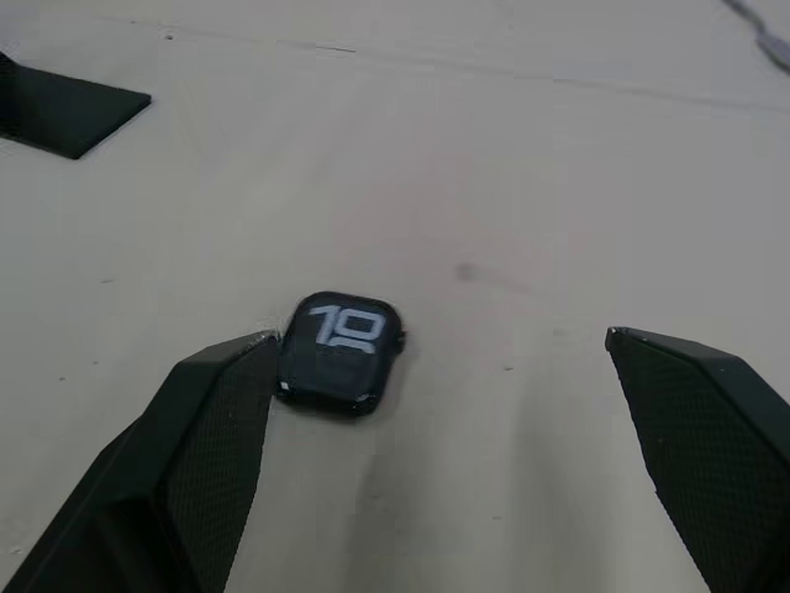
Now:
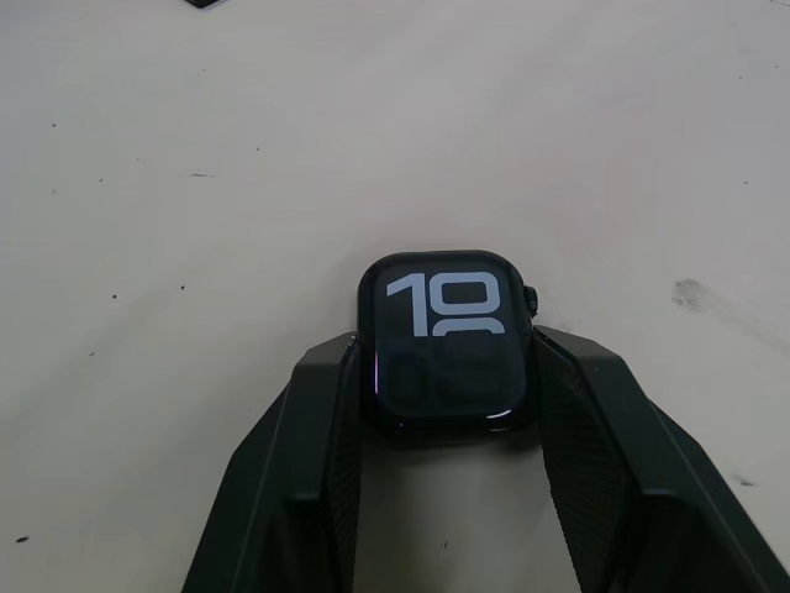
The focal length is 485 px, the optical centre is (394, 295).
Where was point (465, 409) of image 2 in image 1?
[331, 394]
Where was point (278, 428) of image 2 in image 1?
on the gripper
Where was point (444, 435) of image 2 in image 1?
[323, 414]
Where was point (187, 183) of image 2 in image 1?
[106, 308]
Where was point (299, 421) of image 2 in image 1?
on the gripper
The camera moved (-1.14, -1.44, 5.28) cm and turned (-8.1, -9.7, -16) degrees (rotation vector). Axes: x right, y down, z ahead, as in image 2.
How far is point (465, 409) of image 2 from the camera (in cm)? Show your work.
Match in image 1: (331, 394)
Lens distortion: small
With the camera's turn undone = (331, 394) rotated by (8.1, 9.7, 16) degrees = (398, 315)
Shift in y = 315 - 409 = -94 px
Pixels from centre = 315 - 295 = 20 px
Depth = (focal length * move down - pixels from centre * move ahead) / shift = (485 * (-1.44) - 20 * 5.28) / (-94) = (-698.4 - 105.6) / (-94) = -804 / (-94) = 8.6 cm
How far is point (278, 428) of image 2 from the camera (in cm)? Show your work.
Match in image 1: it moves with the camera, so can't triangulate
Depth by eye ≈ 6.6 cm
